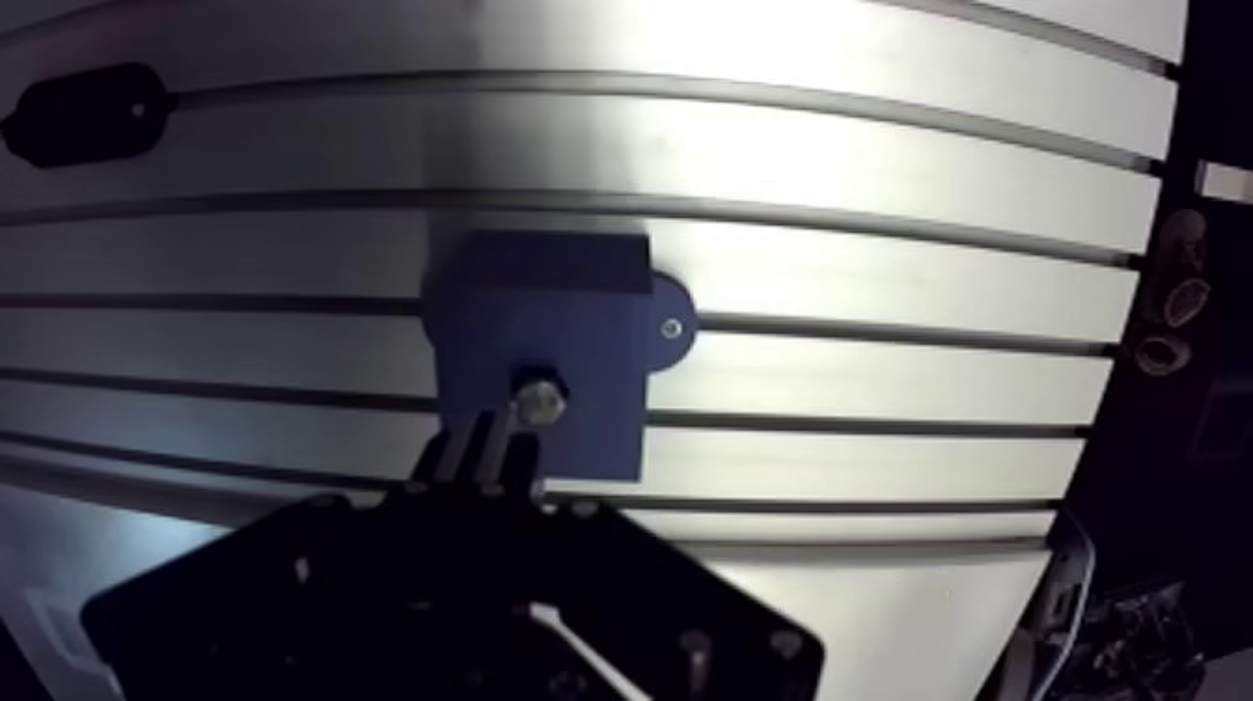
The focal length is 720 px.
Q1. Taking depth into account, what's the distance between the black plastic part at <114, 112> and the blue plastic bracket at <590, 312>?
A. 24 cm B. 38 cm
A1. A

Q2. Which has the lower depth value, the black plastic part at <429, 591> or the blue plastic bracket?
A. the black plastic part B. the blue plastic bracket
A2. A

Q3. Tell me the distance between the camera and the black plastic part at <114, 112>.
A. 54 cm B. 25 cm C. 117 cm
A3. B

